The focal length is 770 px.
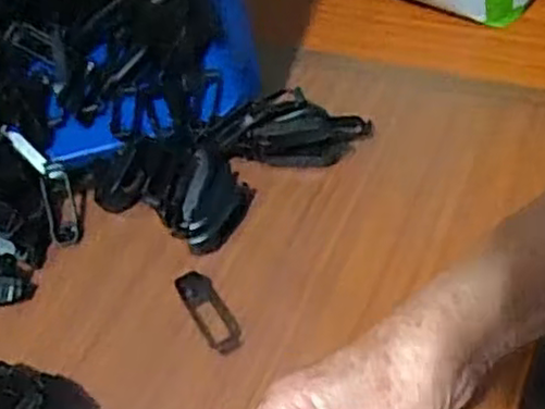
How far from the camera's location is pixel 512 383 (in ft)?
1.18

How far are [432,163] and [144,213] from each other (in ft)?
0.64

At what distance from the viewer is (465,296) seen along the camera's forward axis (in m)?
0.31

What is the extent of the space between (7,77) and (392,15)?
30.9cm

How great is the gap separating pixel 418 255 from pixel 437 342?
0.603ft

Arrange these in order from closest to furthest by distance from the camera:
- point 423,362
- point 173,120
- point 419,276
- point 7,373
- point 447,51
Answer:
point 423,362 → point 7,373 → point 419,276 → point 173,120 → point 447,51

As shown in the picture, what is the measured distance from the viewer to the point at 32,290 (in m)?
0.48

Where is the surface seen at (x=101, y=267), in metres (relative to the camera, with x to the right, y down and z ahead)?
(-0.107, 0.040, 0.492)

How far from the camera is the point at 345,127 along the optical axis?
53.0cm

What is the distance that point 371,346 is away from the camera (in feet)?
1.00

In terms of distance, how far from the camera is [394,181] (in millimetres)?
511

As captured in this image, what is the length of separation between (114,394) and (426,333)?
0.20 metres

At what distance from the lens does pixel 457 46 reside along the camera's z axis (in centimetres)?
60.1

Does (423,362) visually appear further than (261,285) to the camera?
No

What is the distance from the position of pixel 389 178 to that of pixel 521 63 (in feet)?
0.51

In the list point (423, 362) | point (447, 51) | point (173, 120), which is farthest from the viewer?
point (447, 51)

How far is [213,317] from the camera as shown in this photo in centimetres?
44.8

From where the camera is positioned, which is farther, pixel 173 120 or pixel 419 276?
pixel 173 120

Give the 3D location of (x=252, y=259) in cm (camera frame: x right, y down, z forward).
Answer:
(-1.2, 3.4, 47.6)

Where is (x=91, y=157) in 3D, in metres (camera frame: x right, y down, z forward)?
(-0.125, -0.033, 0.542)

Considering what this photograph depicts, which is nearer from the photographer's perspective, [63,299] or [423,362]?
[423,362]

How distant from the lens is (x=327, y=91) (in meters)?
0.56

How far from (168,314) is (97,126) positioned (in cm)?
16.7
